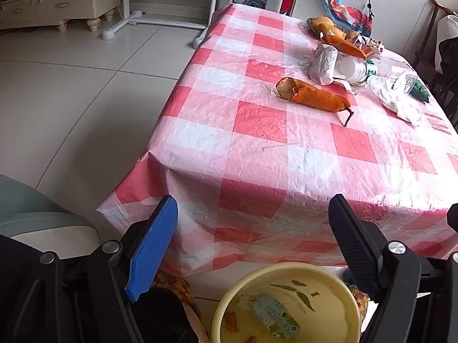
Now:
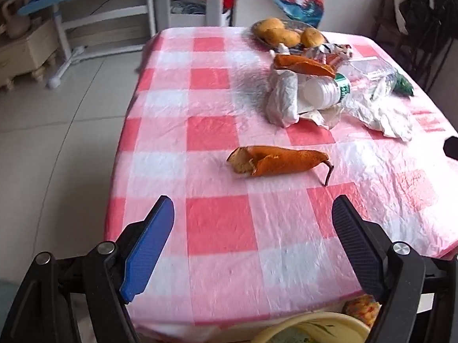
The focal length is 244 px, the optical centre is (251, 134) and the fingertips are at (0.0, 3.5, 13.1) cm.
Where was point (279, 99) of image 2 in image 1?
[321, 64]
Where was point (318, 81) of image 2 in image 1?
[353, 59]
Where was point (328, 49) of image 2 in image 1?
[364, 40]
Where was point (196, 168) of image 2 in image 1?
[250, 87]
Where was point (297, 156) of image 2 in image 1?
[327, 95]
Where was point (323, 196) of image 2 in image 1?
[342, 131]
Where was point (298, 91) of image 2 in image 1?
[336, 63]
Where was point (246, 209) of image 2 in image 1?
[283, 118]
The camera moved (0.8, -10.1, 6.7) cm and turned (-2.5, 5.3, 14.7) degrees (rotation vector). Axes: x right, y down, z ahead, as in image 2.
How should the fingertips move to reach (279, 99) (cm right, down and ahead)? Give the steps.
In image 1: (321, 64)
Lens distortion: too large to triangulate
Depth by eye: about 28.5 cm
Right of the camera = (x - centre x) * depth / focal length = (279 - 251) * 28.5 / 244 = 3.3 cm
Down from the camera = (y - centre y) * depth / focal length = (99 - 134) * 28.5 / 244 = -4.1 cm
From the fingertips = (right, down, depth) - fingertips = (3.3, -4.1, 28.5) - (0.0, 3.5, 13.1) = (3.3, -7.6, 15.4) cm
Between the fingers? no
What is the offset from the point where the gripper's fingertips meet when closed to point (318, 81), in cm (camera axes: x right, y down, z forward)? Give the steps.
In image 1: (353, 59)
Lens distortion: too large to triangulate
Depth by eye: about 27.8 cm
Right of the camera: about 8.0 cm
Down from the camera: about -6.4 cm
From the fingertips = (right, down, depth) - fingertips = (8.0, -6.4, 27.8) - (0.0, 3.5, 13.1) = (8.0, -9.9, 14.7) cm
Between the fingers? no
